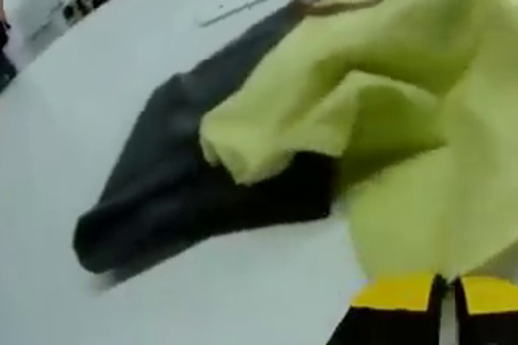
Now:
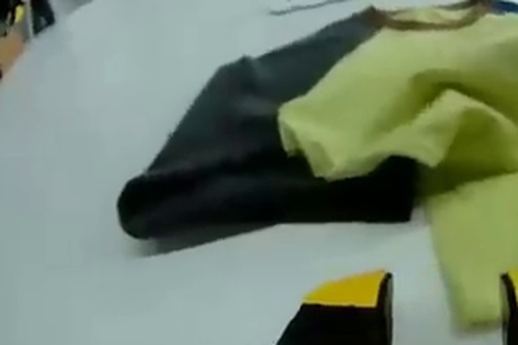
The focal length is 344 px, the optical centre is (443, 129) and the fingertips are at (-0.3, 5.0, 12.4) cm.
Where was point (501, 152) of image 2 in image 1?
[414, 128]
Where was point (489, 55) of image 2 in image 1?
[394, 25]
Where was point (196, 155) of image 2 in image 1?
[137, 181]
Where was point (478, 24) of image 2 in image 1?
out of view
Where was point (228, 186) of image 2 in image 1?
[162, 208]
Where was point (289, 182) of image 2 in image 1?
[219, 194]
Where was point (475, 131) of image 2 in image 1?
[379, 110]
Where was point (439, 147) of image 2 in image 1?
[340, 134]
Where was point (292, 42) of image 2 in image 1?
[220, 50]
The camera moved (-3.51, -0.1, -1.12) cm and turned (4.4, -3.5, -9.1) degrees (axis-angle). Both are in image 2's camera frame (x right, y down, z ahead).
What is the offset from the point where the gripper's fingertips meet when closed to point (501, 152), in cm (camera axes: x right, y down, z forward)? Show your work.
Match in image 1: (414, 128)
Lens distortion: small
Without the rotation = (414, 128) rotated by (-4.4, 3.5, 9.1) degrees = (433, 151)
Shift in x = 433 - 501 = -68 px
Pixels from centre = 433 - 443 = -10 px
Depth = (focal length * move right - pixels from centre * move ahead) / shift = (344 * (-3.51) - (-10) * (-1.12)) / (-68) = (-1207.44 - 11.2) / (-68) = -1218.64 / (-68) = 17.9 cm
Right of the camera = (x - centre x) * depth / focal length = (501 - 443) * 17.9 / 344 = 3.0 cm
Down from the camera = (y - centre y) * depth / focal length = (152 - 129) * 17.9 / 344 = 1.2 cm
From the fingertips = (right, down, depth) - fingertips = (3.0, 1.2, 17.9) - (-0.3, 5.0, 12.4) = (3.3, -3.8, 5.5) cm
Would the fingertips close on that exact spot? no
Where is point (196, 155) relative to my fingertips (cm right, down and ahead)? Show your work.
Match in image 1: (137, 181)
Lens distortion: too large to triangulate
Depth by eye ≈ 16.6 cm
Right of the camera ≈ -14.8 cm
Down from the camera ≈ 1.6 cm
From the fingertips = (right, down, depth) - fingertips = (-14.8, 1.6, 16.6) - (-0.3, 5.0, 12.4) = (-14.5, -3.4, 4.2) cm
Would the fingertips close on that exact spot? no
